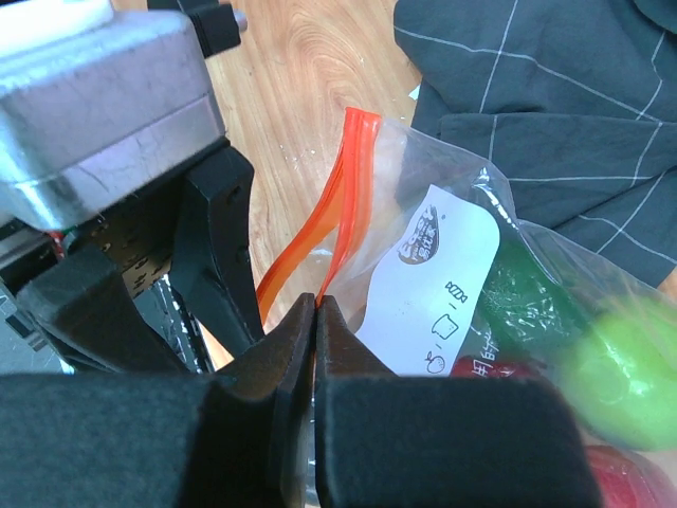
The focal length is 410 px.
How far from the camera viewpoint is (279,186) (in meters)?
0.316

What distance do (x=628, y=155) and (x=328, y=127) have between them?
194mm

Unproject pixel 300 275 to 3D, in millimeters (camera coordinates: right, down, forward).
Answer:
(-26, 18, 311)

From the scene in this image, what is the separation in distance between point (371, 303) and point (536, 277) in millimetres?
76

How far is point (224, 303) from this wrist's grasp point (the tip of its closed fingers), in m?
0.042

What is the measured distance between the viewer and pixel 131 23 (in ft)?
0.217

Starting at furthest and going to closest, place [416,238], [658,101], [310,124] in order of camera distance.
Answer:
[310,124], [658,101], [416,238]

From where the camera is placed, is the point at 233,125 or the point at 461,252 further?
the point at 233,125

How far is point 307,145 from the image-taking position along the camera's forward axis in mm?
311

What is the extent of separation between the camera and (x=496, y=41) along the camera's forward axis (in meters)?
0.232

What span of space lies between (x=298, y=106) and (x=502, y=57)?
0.147m

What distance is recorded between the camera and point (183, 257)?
0.541ft

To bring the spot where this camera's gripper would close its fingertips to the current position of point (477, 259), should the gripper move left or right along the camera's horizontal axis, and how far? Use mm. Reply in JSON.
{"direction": "right", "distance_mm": 67}

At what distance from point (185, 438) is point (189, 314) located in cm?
32.3

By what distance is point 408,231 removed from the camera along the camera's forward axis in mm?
167

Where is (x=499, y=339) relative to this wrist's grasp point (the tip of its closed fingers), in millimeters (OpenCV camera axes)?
(81, 20, 36)

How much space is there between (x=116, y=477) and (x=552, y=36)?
28.1 centimetres

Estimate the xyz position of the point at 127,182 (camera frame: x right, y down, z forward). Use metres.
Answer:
(-0.037, -0.012, 0.072)

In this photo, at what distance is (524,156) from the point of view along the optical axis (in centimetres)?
24.4

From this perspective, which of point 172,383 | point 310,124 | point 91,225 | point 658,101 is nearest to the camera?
point 172,383

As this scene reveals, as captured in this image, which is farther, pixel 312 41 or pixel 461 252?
pixel 312 41

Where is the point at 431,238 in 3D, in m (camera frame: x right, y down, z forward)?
(0.039, -0.005, 0.170)

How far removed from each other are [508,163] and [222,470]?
25.0 cm

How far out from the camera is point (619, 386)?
0.593 feet

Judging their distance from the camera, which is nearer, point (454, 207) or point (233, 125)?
point (454, 207)

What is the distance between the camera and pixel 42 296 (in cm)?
10.0

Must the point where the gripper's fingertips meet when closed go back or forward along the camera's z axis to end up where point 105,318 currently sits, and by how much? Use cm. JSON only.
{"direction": "back", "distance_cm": 3.2}
